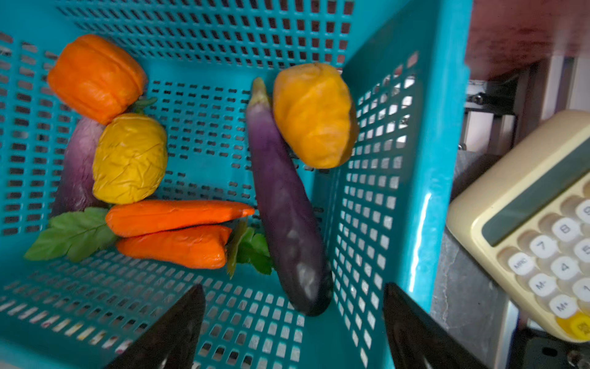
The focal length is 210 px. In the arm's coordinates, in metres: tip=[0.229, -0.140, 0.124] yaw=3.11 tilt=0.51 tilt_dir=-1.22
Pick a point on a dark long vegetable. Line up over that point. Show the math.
Dark long vegetable: pixel (296, 246)
Going straight down, the gripper lands at: (307, 248)
Error right in the image ≈ -0.009 m
Error up in the image ≈ 0.002 m
Image right, in the arm's axes = (cos(yaw), sin(yaw)) = (cos(3.11), sin(3.11)) = (-1.000, 0.032)
Image up, in the arm's axes = (-sin(yaw), cos(yaw)) = (-0.032, -1.000)
Move = error right × image right + error up × image up = -0.009 × (-1.000, 0.032) + 0.002 × (-0.032, -1.000) = (0.009, -0.002) m
New position = tip + move = (0.229, -0.140) + (0.009, -0.002) = (0.238, -0.142) m
Distance to move = √(0.009² + (-0.002)²) = 0.009 m
Lined up already (within 0.02 m)? 0.009 < 0.02, so yes
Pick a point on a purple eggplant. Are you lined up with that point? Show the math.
Purple eggplant: pixel (74, 197)
Going straight down, the gripper lands at: (307, 248)
Error right in the image ≈ -0.230 m
Error up in the image ≈ 0.034 m
Image right, in the arm's axes = (cos(yaw), sin(yaw)) = (cos(3.11), sin(3.11)) = (-1.000, 0.032)
Image up, in the arm's axes = (-sin(yaw), cos(yaw)) = (-0.032, -1.000)
Move = error right × image right + error up × image up = -0.230 × (-1.000, 0.032) + 0.034 × (-0.032, -1.000) = (0.229, -0.041) m
New position = tip + move = (0.229, -0.140) + (0.229, -0.041) = (0.458, -0.181) m
Distance to move = √(0.229² + (-0.041)²) = 0.233 m
Lined up (within 0.02 m)? 0.233 ≥ 0.02, so no
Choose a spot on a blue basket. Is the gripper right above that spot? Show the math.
Blue basket: pixel (76, 310)
Going straight down, the gripper lands at: (307, 248)
Error right in the image ≈ -0.175 m
Error up in the image ≈ -0.045 m
Image right, in the arm's axes = (cos(yaw), sin(yaw)) = (cos(3.11), sin(3.11)) = (-1.000, 0.032)
Image up, in the arm's axes = (-sin(yaw), cos(yaw)) = (-0.032, -1.000)
Move = error right × image right + error up × image up = -0.175 × (-1.000, 0.032) + (-0.045) × (-0.032, -1.000) = (0.176, 0.039) m
New position = tip + move = (0.229, -0.140) + (0.176, 0.039) = (0.405, -0.101) m
Distance to move = √(0.176² + 0.039²) = 0.180 m
Lined up (within 0.02 m)? 0.180 ≥ 0.02, so no
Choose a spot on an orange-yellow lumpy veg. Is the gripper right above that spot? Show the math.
Orange-yellow lumpy veg: pixel (312, 100)
Going straight down, the gripper lands at: (307, 248)
Error right in the image ≈ 0.005 m
Error up in the image ≈ 0.105 m
Image right, in the arm's axes = (cos(yaw), sin(yaw)) = (cos(3.11), sin(3.11)) = (-1.000, 0.032)
Image up, in the arm's axes = (-sin(yaw), cos(yaw)) = (-0.032, -1.000)
Move = error right × image right + error up × image up = 0.005 × (-1.000, 0.032) + 0.105 × (-0.032, -1.000) = (-0.008, -0.105) m
New position = tip + move = (0.229, -0.140) + (-0.008, -0.105) = (0.221, -0.245) m
Distance to move = √((-0.008)² + (-0.105)²) = 0.105 m
Lined up (within 0.02 m)? 0.105 ≥ 0.02, so no
